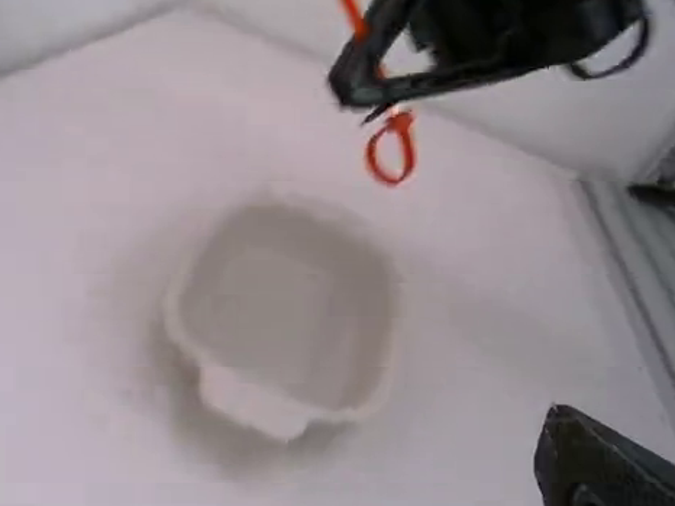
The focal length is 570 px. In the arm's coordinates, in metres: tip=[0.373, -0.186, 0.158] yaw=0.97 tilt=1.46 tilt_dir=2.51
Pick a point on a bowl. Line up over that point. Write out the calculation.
Bowl: at (283, 313)
Where the gripper would land: below the picture
Gap right in the picture ≈ 0.061 m
Gap up in the picture ≈ 0.249 m
Picture right, in the arm's axes = (cos(yaw), sin(yaw)) = (cos(0.97), sin(0.97)) = (0.565, 0.825)
Picture up, in the arm's axes = (-sin(yaw), cos(yaw)) = (-0.825, 0.565)
Move = gap right × picture right + gap up × picture up = 0.061 × (0.565, 0.825) + 0.249 × (-0.825, 0.565) = (-0.171, 0.191) m
Target = tip + move = (0.373, -0.186) + (-0.171, 0.191) = (0.202, 0.005) m
Length of the move = √((-0.171)² + 0.191²) = 0.256 m
Lined up before moving (within 0.02 m)? 0.256 ≥ 0.02, so no
